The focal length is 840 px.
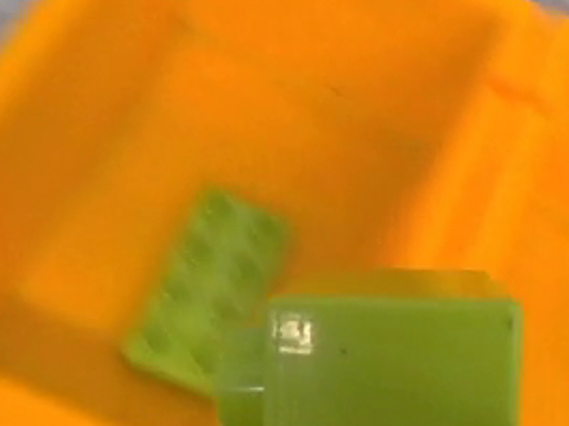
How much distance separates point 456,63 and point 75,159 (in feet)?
0.39

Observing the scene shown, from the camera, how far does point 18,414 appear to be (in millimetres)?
206

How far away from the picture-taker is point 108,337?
10.24 inches

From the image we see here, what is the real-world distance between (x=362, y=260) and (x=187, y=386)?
0.07 m

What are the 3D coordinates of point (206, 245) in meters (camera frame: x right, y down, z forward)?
(-0.024, 0.011, 0.268)

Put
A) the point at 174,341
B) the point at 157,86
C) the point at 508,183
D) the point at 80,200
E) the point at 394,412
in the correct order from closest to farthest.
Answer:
the point at 394,412, the point at 508,183, the point at 174,341, the point at 80,200, the point at 157,86

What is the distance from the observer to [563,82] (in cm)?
23.9

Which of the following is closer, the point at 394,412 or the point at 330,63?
the point at 394,412

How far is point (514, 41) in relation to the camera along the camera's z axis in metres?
0.24

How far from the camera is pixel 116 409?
0.25 m

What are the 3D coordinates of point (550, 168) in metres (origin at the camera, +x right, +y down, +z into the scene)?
(0.092, -0.015, 0.287)

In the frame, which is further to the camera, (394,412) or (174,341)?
(174,341)

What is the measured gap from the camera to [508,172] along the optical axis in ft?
0.73

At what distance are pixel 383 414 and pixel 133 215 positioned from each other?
22.6cm

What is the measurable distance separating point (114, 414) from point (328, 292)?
19.9cm

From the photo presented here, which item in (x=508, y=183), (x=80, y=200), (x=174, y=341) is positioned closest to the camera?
(x=508, y=183)

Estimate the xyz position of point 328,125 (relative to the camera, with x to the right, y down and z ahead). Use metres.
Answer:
(0.016, -0.031, 0.307)

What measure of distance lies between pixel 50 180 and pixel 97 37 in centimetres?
4.3

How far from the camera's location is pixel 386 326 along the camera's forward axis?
6.1 cm

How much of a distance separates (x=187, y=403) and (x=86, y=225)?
0.07m

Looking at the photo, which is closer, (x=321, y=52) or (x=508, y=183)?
(x=508, y=183)

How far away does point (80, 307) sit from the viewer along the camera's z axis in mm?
263

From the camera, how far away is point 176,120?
0.30m
